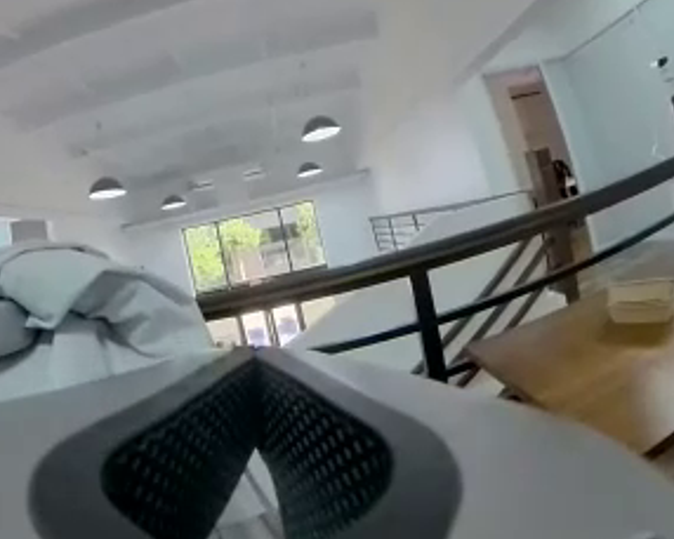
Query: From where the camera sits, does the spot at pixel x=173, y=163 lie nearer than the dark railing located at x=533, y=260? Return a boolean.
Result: False
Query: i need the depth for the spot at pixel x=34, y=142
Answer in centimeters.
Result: It's roughly 427.9 cm from the lens.
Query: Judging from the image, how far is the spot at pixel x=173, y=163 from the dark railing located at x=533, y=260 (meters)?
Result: Straight line: 6.538 m.
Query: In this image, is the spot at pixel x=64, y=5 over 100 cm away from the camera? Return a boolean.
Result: True
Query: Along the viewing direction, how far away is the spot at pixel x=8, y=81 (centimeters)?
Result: 278.8 cm, roughly.
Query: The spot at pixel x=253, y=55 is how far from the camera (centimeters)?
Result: I'd estimate 418.7 cm.
